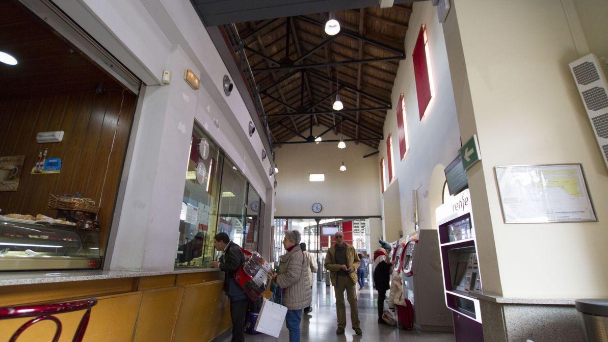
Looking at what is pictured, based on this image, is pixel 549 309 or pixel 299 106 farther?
pixel 299 106

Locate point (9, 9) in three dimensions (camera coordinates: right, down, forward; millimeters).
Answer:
(-2550, -1399, 2554)

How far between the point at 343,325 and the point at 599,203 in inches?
138

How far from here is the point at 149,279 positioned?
2.43m

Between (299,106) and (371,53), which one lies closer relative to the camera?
(371,53)

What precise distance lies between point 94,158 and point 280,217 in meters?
12.7

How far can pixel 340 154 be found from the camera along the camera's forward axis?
52.9 ft

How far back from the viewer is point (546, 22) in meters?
2.63

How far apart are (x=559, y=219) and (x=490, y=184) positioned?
52 cm

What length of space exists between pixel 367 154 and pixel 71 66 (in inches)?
552

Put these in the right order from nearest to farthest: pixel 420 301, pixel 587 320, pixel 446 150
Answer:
1. pixel 587 320
2. pixel 420 301
3. pixel 446 150

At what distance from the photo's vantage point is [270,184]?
350 inches

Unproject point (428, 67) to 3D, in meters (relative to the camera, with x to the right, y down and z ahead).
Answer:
(2.87, -2.40, 6.83)

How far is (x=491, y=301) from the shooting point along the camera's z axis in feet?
7.28

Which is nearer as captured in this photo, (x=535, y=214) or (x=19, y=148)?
(x=535, y=214)

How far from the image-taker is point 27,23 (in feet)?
8.89

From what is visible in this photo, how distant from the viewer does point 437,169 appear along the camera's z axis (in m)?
6.42

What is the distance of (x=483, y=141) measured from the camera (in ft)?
8.03

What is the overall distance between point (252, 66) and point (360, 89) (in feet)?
14.3

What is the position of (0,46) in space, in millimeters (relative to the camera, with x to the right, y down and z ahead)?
(-3065, -1260, 2977)

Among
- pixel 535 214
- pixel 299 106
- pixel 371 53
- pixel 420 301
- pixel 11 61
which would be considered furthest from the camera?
pixel 299 106

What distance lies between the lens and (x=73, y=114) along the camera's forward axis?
343cm

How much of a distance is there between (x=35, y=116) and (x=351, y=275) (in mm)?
4715
